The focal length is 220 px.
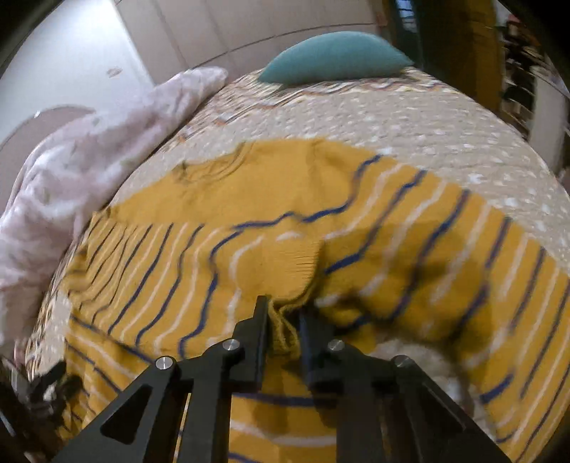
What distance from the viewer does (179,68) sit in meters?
1.449

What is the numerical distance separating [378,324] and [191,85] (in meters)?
0.997

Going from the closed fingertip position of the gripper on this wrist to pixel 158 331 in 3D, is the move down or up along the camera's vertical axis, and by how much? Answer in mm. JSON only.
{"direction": "down", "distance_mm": 28}

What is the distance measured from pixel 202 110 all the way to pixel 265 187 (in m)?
0.757

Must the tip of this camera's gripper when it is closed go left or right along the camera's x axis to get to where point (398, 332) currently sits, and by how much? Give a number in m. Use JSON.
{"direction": "right", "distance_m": 0.065}

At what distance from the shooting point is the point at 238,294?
139 mm

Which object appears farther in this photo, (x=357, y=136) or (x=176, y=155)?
(x=176, y=155)

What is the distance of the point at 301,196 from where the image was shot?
0.575ft

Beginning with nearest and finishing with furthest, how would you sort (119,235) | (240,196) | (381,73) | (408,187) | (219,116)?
(408,187), (240,196), (119,235), (381,73), (219,116)

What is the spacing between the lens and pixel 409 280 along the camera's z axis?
0.350ft

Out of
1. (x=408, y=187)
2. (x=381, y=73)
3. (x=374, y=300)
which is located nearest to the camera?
(x=374, y=300)

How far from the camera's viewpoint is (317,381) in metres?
0.062

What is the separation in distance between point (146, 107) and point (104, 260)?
563 millimetres

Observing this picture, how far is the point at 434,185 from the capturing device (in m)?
0.146

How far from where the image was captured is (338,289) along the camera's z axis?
0.381 ft

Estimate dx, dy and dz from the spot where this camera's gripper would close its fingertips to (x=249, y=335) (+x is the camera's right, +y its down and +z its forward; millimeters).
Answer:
(-14, 1, -44)

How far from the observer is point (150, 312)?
154mm

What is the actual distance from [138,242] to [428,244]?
28.1 centimetres

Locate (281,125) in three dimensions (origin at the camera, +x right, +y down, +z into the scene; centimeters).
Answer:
(0.3, -19.6, 32.4)

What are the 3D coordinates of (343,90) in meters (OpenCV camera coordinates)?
(0.142, -0.347, 0.391)

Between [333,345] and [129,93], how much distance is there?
7.797ft

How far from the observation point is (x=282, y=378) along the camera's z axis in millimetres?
107

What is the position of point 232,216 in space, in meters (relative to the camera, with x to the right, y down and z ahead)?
(-0.043, -0.025, 0.193)

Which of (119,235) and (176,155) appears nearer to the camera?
(119,235)

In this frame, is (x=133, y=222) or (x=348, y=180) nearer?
(x=348, y=180)

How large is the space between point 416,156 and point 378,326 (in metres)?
0.182

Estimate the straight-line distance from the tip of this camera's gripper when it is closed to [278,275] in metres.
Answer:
0.020
